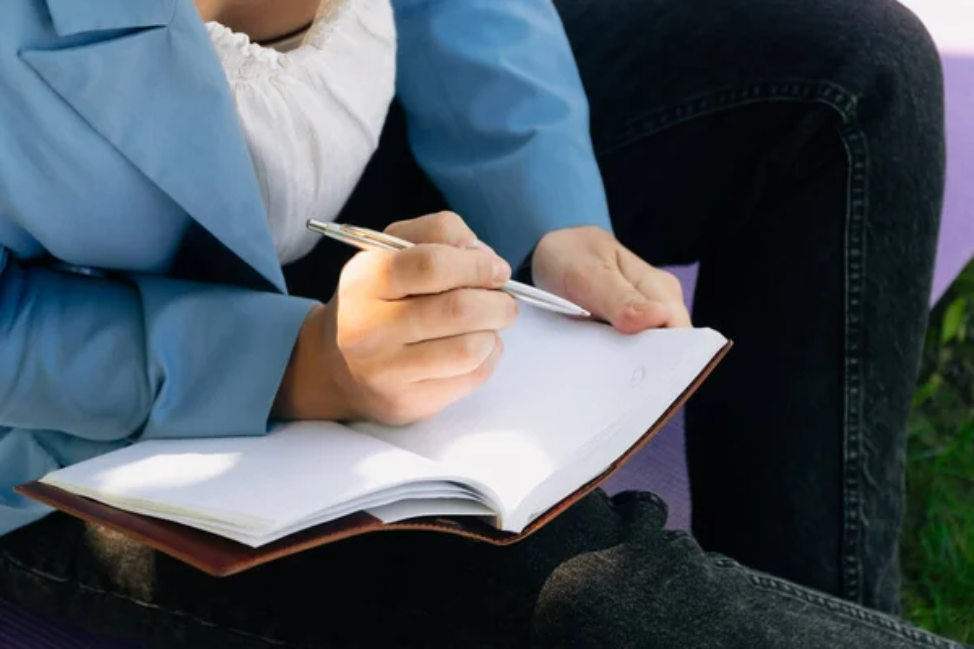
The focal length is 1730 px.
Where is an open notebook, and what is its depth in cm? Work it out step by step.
Position in the image: (403, 469)
Opposite edges: (18, 489), (719, 357)
Size in pixels = sqrt((719 - 18)**2 + (489 - 357)**2) = 713 px
Physical size ~ 32.4 cm
Distance from the camera = focal length * physical size / size in pixels = 1730 * 32.4 / 713 = 78.6 cm
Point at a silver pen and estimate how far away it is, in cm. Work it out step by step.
Position in the image: (395, 245)
Opposite edges: (310, 219), (590, 317)
Size in pixels = sqrt((590 - 310)**2 + (317 - 219)**2) = 297 px
Physical size ~ 13.6 cm
Distance from the camera = focal length * physical size / size in pixels = 1730 * 13.6 / 297 = 79.2 cm
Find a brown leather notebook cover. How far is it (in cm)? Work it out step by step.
Position in the image: (312, 537)
Opposite edges: (15, 489), (726, 352)
Size in pixels = sqrt((726 - 15)**2 + (489 - 352)**2) = 724 px
Physical size ~ 30.4 cm
Distance from the camera = focal length * physical size / size in pixels = 1730 * 30.4 / 724 = 72.6 cm
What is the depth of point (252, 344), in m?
0.852
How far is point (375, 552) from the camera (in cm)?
86.6
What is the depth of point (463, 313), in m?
0.772
